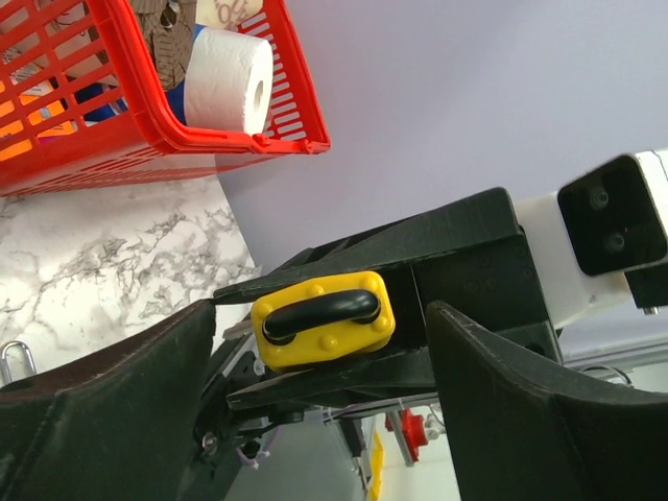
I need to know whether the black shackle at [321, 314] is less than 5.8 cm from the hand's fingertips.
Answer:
Yes
